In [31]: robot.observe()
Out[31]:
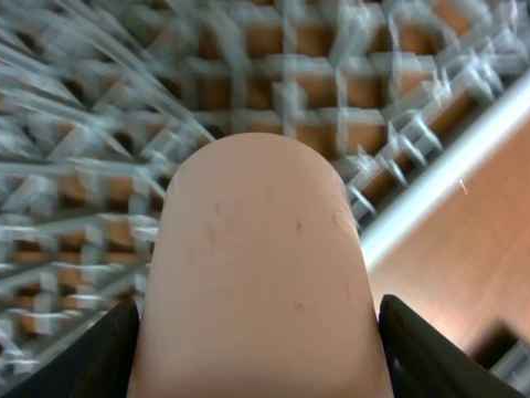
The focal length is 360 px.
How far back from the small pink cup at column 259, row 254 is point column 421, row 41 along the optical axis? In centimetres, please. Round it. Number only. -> 17
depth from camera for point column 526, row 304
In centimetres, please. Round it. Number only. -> 27
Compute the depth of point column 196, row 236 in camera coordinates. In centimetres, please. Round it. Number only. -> 9
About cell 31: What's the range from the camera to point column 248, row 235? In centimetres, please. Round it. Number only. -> 8
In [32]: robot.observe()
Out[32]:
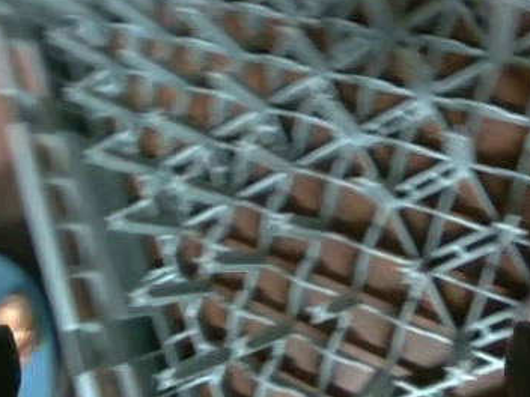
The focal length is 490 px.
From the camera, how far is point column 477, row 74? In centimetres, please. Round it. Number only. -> 32
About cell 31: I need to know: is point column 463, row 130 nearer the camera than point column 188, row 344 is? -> no
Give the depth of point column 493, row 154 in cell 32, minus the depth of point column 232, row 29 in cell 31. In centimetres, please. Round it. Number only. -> 6
